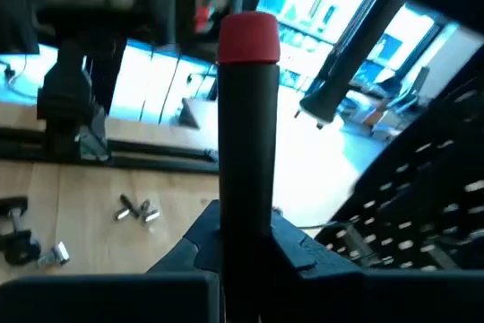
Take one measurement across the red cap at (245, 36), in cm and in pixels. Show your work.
Physical span ≈ 1.4 cm
Endpoints: (219, 37), (277, 36)
Span in pixels = √((277 − 219)² + (37 − 36)²) = 58 px
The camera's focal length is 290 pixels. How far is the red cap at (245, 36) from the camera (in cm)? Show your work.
Distance from the camera = focal length × physical span / span in pixels = 290 × 1.4 / 58 = 7.0 cm
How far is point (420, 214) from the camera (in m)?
0.253
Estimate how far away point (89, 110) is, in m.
0.486
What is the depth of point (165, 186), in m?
0.600
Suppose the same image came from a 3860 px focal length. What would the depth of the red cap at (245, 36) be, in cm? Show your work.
Distance from the camera = focal length × physical span / span in pixels = 3860 × 1.4 / 58 = 93.2 cm
